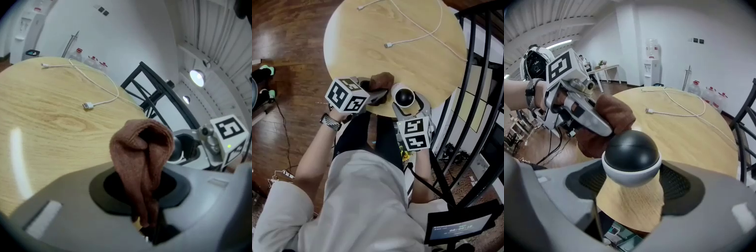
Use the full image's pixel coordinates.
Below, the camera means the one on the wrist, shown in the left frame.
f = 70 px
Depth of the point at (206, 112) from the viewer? 2.45 m
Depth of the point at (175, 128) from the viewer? 2.98 m
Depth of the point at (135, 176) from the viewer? 0.06 m
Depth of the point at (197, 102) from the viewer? 2.64 m
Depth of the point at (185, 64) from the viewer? 1.93 m
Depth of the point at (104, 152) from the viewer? 0.14 m
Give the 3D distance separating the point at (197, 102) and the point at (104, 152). 4.52 m
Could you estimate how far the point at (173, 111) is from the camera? 3.02 m
